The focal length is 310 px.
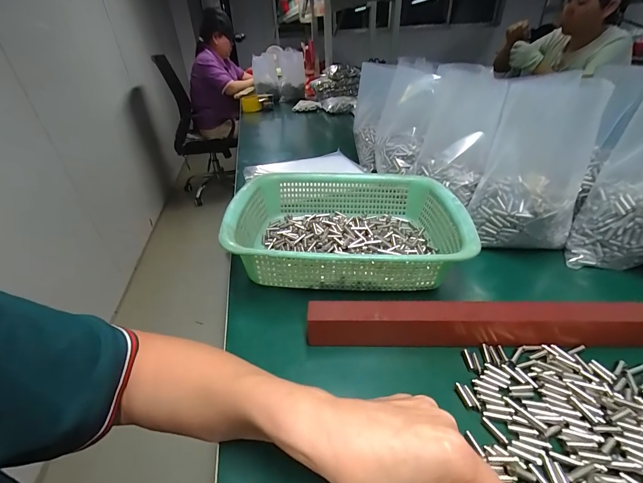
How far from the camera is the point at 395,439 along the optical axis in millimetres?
172

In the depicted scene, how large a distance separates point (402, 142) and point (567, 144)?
0.913 ft

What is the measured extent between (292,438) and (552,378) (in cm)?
23.4

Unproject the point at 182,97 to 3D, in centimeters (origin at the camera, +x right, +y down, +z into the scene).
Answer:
(-82.8, -85.9, 182.5)

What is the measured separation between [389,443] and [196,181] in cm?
261.6

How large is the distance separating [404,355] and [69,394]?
26.9 cm

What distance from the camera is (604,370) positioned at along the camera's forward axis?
0.28 metres

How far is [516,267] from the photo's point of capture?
46.5 cm

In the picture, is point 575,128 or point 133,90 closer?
point 575,128

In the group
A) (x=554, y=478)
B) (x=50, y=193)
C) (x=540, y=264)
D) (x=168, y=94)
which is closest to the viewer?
(x=554, y=478)

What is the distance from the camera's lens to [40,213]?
1.49 m

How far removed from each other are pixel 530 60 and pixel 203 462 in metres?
1.48

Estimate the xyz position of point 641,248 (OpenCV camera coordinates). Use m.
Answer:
(0.390, 0.008, 0.373)

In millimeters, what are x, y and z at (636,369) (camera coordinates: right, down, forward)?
(285, 116, 277)

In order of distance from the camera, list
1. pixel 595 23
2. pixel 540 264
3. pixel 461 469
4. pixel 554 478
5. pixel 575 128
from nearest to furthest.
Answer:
1. pixel 461 469
2. pixel 554 478
3. pixel 575 128
4. pixel 540 264
5. pixel 595 23

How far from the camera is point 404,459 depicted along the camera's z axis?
0.17 meters

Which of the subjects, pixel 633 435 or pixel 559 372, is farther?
pixel 559 372

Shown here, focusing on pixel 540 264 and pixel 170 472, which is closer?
pixel 170 472

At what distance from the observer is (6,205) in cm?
144.6

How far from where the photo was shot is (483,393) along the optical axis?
10.24 inches

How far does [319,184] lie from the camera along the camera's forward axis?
1.629ft

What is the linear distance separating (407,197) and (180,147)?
2.06 meters

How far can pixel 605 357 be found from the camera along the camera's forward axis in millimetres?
287
